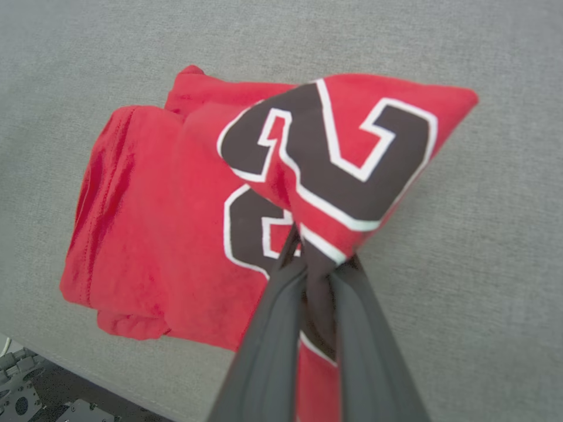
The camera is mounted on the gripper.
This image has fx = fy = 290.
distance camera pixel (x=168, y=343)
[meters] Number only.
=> 0.204
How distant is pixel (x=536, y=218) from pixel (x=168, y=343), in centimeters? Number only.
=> 25.3
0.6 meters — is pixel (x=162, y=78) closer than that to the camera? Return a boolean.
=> True
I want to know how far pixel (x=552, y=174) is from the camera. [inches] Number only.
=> 6.3
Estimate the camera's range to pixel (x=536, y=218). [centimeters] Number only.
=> 15.7
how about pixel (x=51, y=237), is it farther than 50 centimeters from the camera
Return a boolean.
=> False
